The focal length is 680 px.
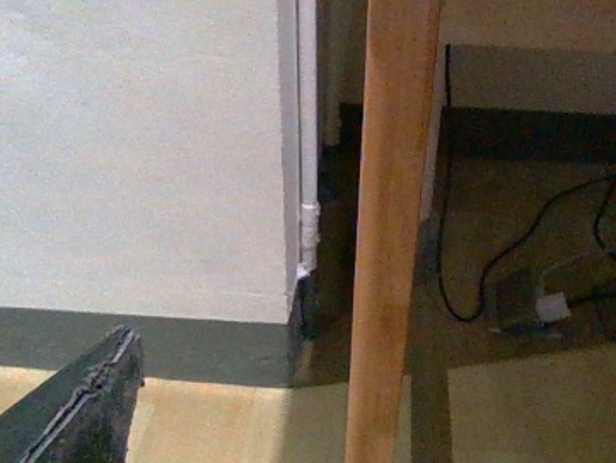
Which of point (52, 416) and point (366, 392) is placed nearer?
point (52, 416)

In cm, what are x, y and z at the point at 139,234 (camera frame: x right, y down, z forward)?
(-19.9, 0.4, 82.1)

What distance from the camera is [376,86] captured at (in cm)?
37.7

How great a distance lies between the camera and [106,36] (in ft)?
2.261

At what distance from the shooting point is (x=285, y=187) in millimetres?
784

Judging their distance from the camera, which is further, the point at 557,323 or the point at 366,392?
the point at 557,323

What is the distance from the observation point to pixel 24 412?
0.081 metres

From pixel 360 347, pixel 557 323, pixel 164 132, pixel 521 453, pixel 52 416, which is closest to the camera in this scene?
pixel 52 416

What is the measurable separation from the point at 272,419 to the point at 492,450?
1.029ft

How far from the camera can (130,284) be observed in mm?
858

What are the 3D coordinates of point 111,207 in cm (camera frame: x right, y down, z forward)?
(-22.6, -2.8, 80.3)

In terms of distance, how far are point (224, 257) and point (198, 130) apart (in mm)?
165

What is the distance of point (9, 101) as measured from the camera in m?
0.738

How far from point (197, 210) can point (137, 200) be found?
0.069 metres

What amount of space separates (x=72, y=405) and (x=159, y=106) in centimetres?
67.6

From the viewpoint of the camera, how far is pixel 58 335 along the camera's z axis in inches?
36.03

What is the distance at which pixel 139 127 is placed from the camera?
0.744 meters

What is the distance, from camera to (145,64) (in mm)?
703

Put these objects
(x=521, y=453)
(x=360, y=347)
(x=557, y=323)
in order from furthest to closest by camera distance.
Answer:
1. (x=557, y=323)
2. (x=521, y=453)
3. (x=360, y=347)

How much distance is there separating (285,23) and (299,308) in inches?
15.76

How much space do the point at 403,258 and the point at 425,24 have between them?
0.156 metres

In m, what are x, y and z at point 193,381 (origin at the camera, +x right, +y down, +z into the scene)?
(-0.155, 0.204, 0.946)
